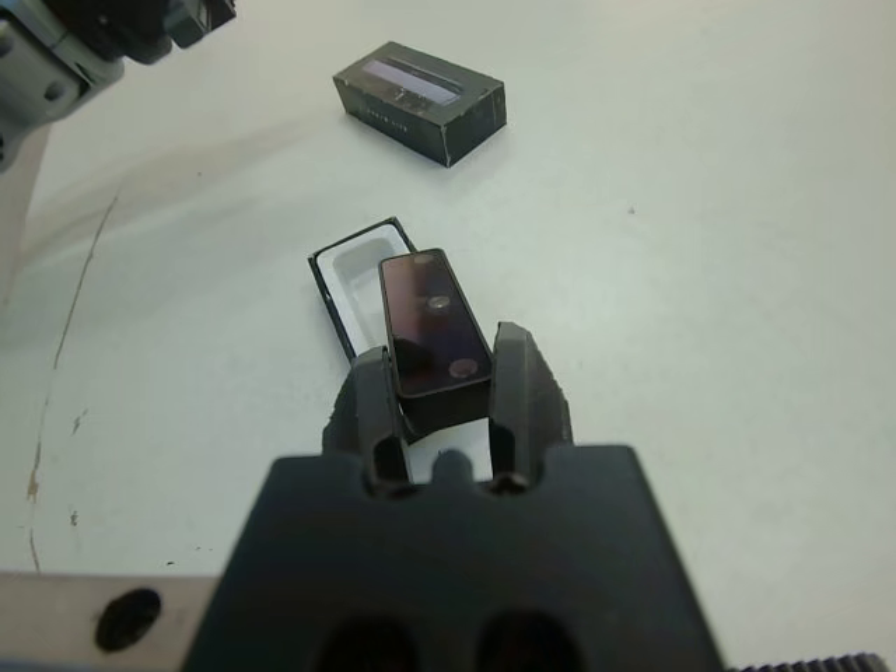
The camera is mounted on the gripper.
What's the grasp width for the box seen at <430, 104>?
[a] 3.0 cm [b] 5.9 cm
[b] 5.9 cm

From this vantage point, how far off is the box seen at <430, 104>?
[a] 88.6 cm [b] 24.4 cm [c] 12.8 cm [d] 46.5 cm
[b] 24.4 cm

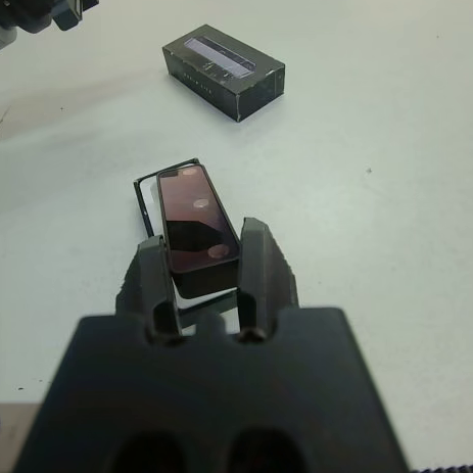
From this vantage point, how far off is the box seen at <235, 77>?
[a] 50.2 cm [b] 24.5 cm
[b] 24.5 cm

